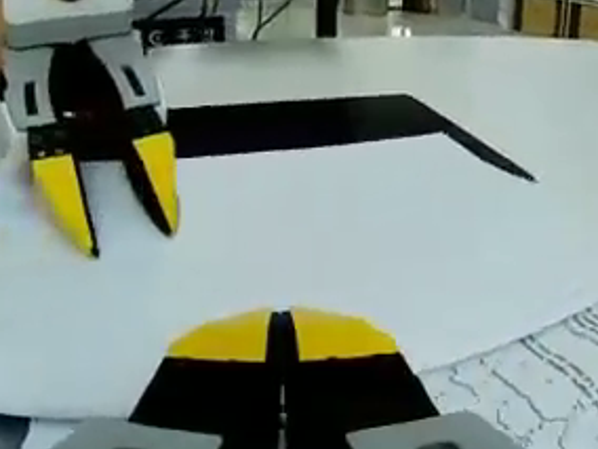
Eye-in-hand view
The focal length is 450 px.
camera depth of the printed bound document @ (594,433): 10.1 cm.
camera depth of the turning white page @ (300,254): 18.8 cm.
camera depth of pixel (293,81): 43.3 cm.
